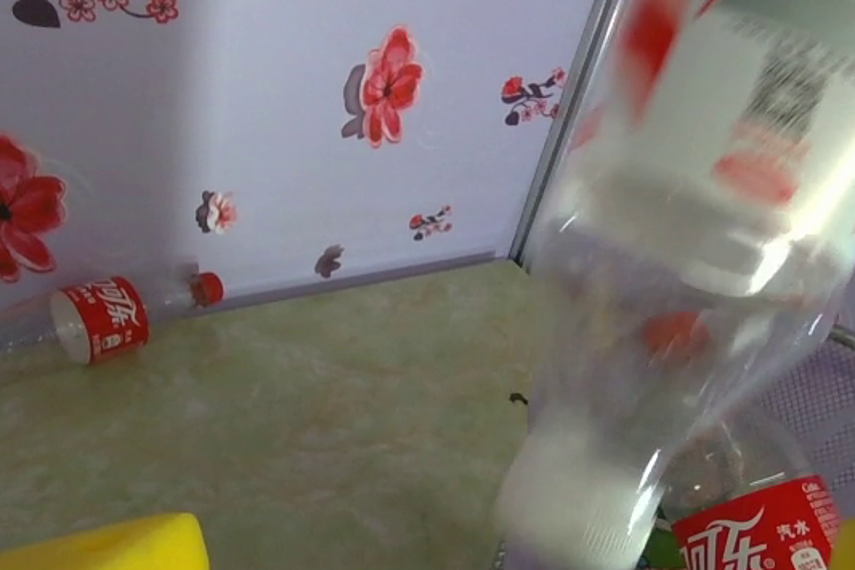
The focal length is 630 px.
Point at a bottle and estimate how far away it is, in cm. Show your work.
Position in the image: (87, 323)
Edges: (97, 282), (115, 355)
Size in pixels = √((115 - 97)² + (355 - 282)²) = 75 px
Physical size ≈ 6.0 cm
Distance from the camera = focal length · physical size / size in pixels = 630 · 6.0 / 75 = 50.4 cm
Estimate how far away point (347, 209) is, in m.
0.68
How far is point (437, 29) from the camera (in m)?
0.63
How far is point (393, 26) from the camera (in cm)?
59.2
